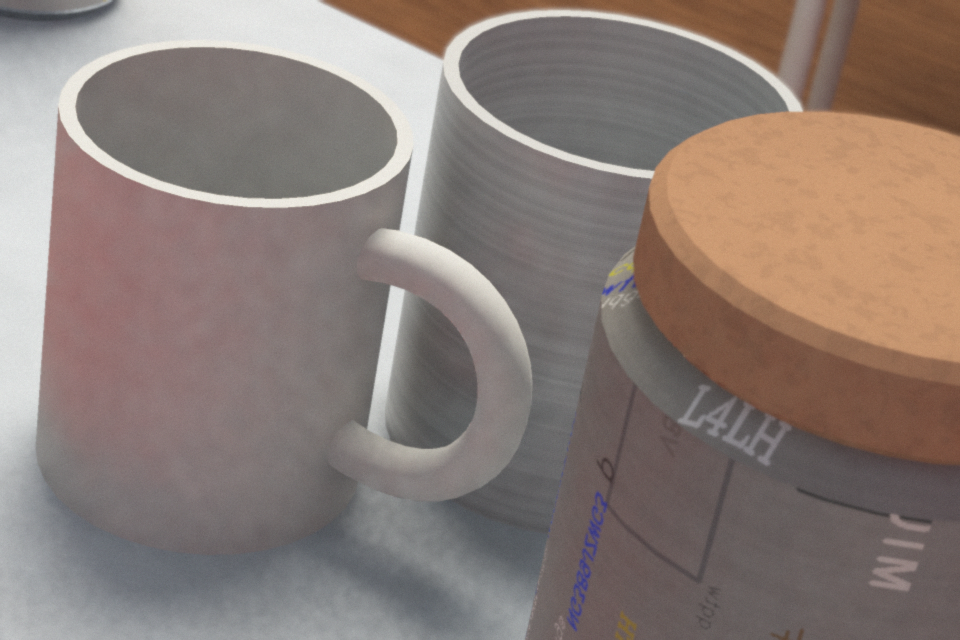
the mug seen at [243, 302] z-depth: 390 millimetres
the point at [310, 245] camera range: 388 millimetres
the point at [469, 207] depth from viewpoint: 418 millimetres
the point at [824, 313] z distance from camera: 269 millimetres
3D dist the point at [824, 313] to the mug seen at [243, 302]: 147 millimetres
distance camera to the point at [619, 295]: 301 millimetres
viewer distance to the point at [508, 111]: 463 millimetres
